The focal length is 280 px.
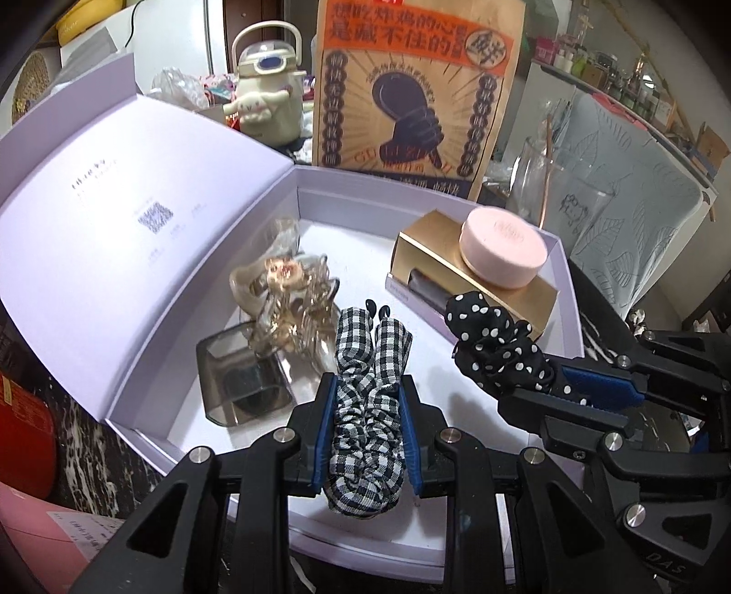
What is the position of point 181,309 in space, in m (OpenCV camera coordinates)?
(-0.099, 0.000, 0.129)

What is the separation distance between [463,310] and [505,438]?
0.10m

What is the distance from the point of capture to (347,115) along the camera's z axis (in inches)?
6.75

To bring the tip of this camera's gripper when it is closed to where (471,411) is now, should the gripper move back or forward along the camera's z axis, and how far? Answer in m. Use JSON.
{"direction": "forward", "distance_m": 0.024}

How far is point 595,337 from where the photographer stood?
0.19m

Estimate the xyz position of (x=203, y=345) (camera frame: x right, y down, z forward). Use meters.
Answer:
(-0.088, 0.020, 0.134)

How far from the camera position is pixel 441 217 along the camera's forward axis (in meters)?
0.17

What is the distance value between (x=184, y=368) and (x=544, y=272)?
26.3 centimetres

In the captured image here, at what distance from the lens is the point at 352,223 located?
0.23 meters

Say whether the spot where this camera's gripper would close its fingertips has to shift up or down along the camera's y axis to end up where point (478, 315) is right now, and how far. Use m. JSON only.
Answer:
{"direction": "up", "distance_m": 0.032}

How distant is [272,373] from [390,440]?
0.07m

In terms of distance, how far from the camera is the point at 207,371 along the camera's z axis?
0.13 m

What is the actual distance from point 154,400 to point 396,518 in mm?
146

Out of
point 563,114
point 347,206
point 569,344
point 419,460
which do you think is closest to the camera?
point 419,460

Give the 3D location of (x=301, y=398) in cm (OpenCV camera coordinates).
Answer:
(-3.6, 5.1, 15.4)

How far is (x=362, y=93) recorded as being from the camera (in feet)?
0.52

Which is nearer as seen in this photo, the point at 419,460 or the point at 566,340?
the point at 419,460

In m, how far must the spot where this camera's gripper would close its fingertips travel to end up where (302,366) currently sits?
0.05

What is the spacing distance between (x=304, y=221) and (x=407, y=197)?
0.10 m

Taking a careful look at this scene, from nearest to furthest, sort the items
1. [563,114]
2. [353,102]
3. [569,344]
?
1. [569,344]
2. [353,102]
3. [563,114]

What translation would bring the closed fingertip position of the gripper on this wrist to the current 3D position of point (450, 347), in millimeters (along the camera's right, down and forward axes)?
(57, -9, 48)

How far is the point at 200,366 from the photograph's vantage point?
128mm

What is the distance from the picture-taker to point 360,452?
91 mm

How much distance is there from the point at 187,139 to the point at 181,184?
0.06 metres

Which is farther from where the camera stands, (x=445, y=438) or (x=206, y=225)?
(x=206, y=225)

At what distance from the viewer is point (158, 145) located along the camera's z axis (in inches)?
5.64

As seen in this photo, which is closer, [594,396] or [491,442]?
[594,396]
